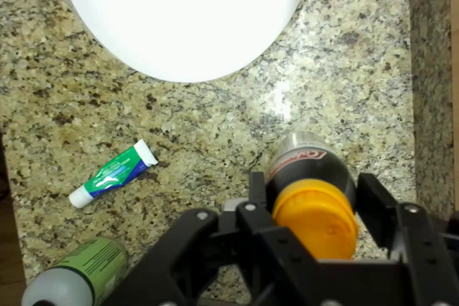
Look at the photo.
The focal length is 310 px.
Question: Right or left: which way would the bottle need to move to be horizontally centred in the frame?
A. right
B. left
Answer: B. left

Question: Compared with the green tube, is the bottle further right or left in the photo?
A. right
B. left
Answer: A. right

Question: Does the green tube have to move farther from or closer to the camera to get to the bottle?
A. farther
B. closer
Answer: B. closer

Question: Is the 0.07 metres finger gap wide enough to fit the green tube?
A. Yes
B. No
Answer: A. Yes

